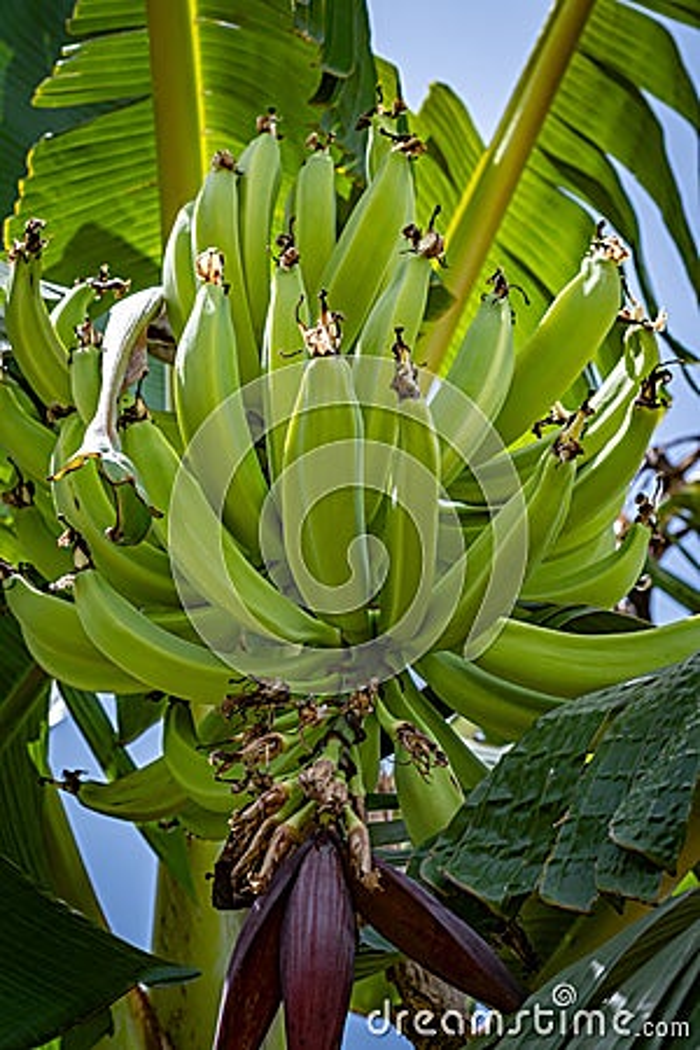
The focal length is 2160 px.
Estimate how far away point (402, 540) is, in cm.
95.6
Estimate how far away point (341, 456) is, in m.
0.968
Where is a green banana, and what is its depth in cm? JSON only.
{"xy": [218, 411], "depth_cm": 102.0}
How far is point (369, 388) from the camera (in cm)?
101.0
